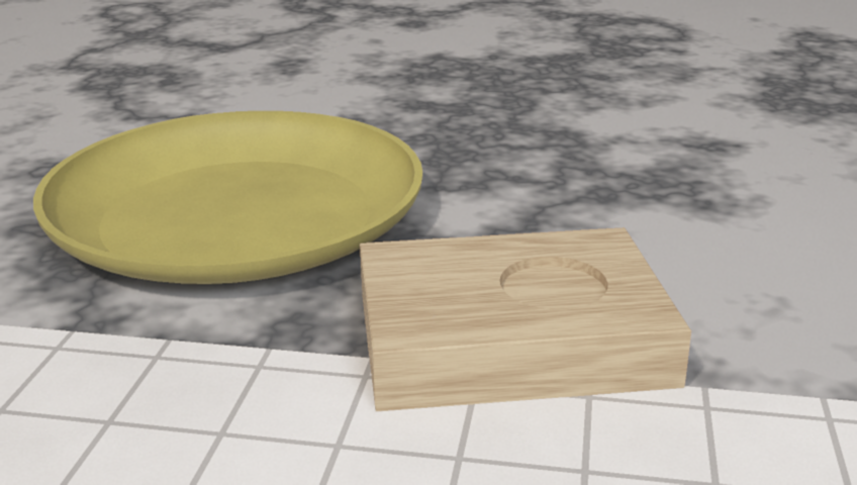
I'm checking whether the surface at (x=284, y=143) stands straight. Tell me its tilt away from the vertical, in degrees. 58
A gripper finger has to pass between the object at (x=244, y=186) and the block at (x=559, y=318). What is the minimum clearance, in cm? 1.1
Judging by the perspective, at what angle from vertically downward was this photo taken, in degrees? 63
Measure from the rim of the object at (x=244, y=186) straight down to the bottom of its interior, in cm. 1.8
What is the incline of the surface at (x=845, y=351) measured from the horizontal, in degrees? 0
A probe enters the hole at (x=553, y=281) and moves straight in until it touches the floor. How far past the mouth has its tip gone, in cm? 0.4
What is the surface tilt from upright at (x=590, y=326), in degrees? 90
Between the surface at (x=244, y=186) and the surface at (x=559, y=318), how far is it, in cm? 20.0
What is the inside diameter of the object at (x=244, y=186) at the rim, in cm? 15.6
